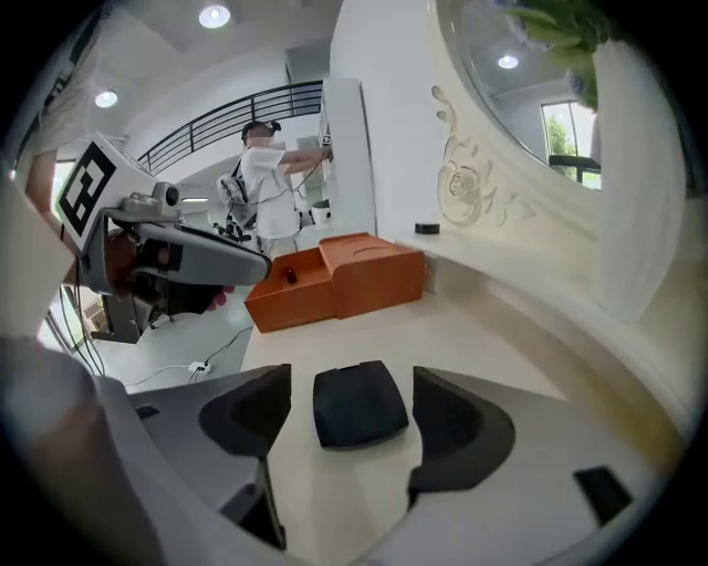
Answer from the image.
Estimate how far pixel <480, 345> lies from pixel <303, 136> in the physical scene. About 350.6 cm, straight-line.
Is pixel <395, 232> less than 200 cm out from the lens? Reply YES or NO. YES
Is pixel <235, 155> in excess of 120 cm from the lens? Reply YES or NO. YES
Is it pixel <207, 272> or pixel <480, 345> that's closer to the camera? I'd say pixel <207, 272>.
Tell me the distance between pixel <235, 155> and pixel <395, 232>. roughly 336.6 cm
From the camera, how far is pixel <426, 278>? Depth: 27.0 cm.
